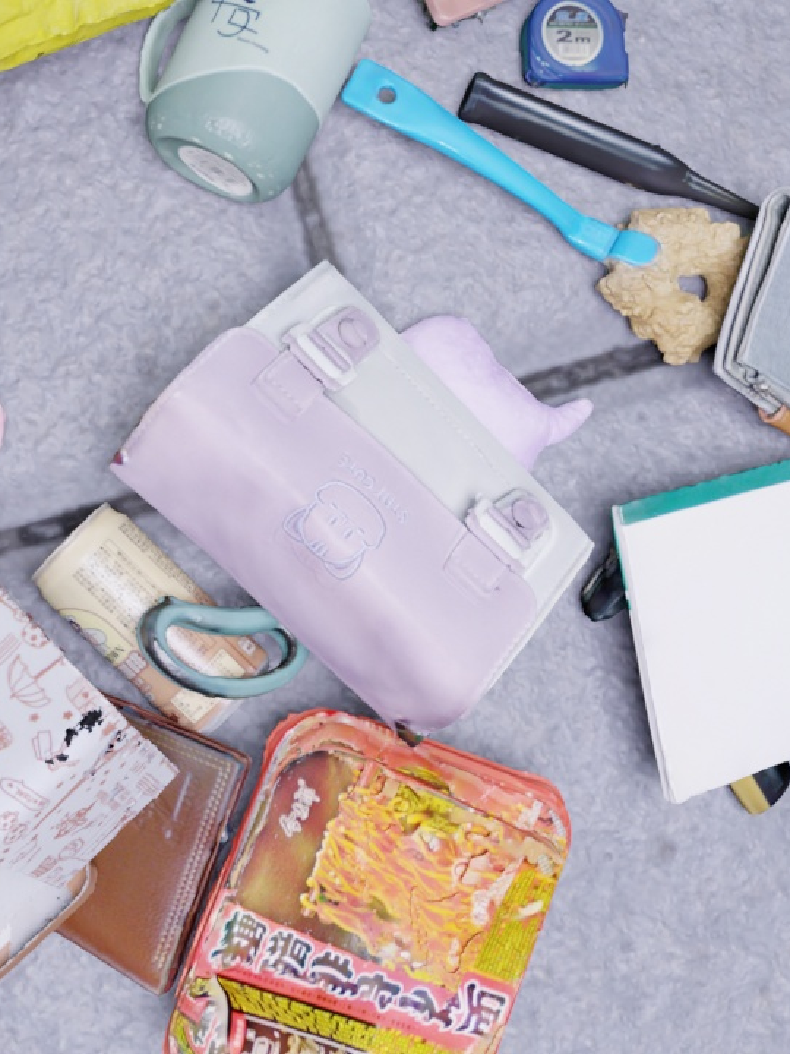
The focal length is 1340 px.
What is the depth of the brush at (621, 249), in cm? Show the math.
Edges: (366, 58), (717, 340)
True size across the view ≈ 23.5 cm
Size in pixels = sqrt((717 - 366)^2 + (340 - 58)^2) = 450 px
Depth = focal length * true size / size in pixels = 1340 * 23.5 / 450 = 70.0 cm
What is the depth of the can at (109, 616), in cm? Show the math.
Edges: (63, 541), (237, 707)
True size across the view ≈ 11.9 cm
Size in pixels = sqrt((237 - 63)^2 + (707 - 541)^2) = 240 px
Depth = focal length * true size / size in pixels = 1340 * 11.9 / 240 = 66.4 cm
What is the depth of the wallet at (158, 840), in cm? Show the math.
Edges: (183, 727), (98, 958)
True size across the view ≈ 11.9 cm
Size in pixels = sqrt((183 - 98)^2 + (958 - 727)^2) = 246 px
Depth = focal length * true size / size in pixels = 1340 * 11.9 / 246 = 64.8 cm
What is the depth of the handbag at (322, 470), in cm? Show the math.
Edges: (202, 350), (515, 660)
True size across the view ≈ 20.9 cm
Size in pixels = sqrt((515 - 202)^2 + (660 - 350)^2) = 441 px
Depth = focal length * true size / size in pixels = 1340 * 20.9 / 441 = 63.5 cm
